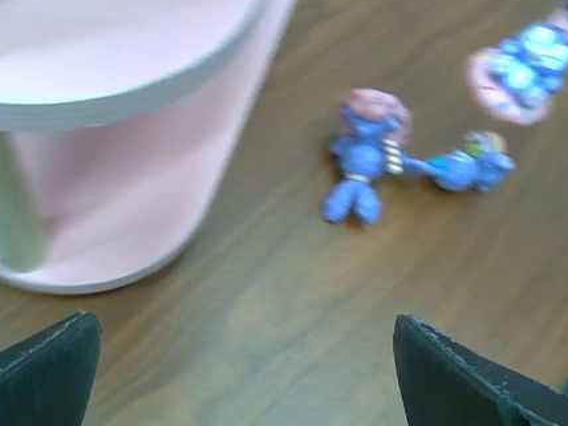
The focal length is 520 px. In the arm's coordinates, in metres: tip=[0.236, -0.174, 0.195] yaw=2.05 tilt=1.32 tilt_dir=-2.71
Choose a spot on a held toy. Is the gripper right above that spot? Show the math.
Held toy: at (524, 65)
Spot straight below the gripper: (201, 417)
Gap right in the picture: about 0.192 m
Gap up in the picture: about 0.210 m
Picture right, in the arm's axes = (cos(yaw), sin(yaw)) = (cos(2.05), sin(2.05)) = (-0.461, 0.887)
Picture up, in the arm's axes = (-sin(yaw), cos(yaw)) = (-0.887, -0.461)
Move = gap right * picture right + gap up * picture up = 0.192 * (-0.461, 0.887) + 0.210 * (-0.887, -0.461) = (-0.275, 0.073) m
New position = tip + move = (0.236, -0.174) + (-0.275, 0.073) = (-0.039, -0.101) m
Distance to move = sqrt((-0.275)^2 + 0.073^2) = 0.285 m
Lined up (within 0.02 m)? 0.285 >= 0.02, so no
